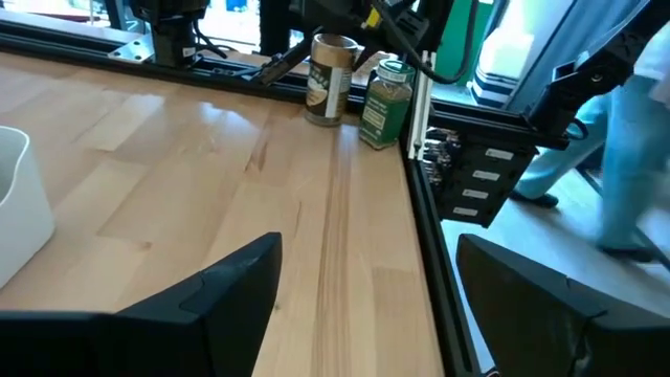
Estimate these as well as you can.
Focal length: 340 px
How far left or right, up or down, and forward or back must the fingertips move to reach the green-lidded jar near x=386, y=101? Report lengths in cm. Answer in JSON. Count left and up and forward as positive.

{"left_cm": -4.9, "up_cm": 1.8, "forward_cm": 33.5}

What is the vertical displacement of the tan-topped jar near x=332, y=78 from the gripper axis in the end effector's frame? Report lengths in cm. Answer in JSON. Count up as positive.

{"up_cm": 4.5}

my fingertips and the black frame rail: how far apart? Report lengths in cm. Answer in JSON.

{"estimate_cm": 28.0}

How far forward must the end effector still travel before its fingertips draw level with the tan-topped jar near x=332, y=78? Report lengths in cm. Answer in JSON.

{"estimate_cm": 36.0}

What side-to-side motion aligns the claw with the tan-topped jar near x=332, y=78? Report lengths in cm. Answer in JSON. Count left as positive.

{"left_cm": 1.9}

